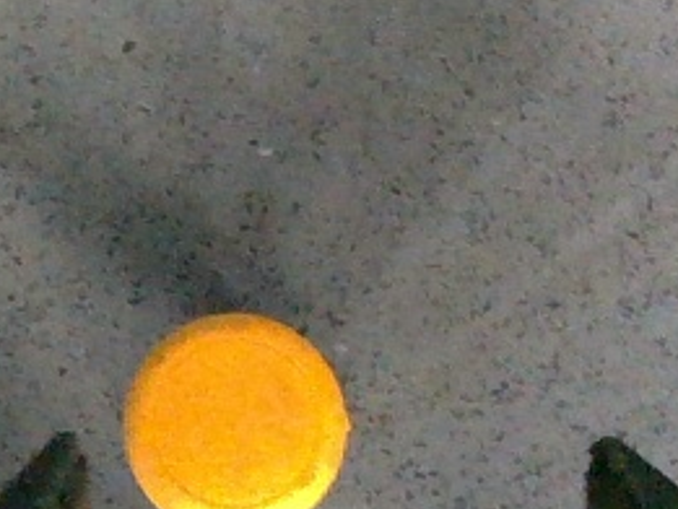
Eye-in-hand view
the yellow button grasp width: 4 centimetres
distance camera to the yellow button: 18 centimetres
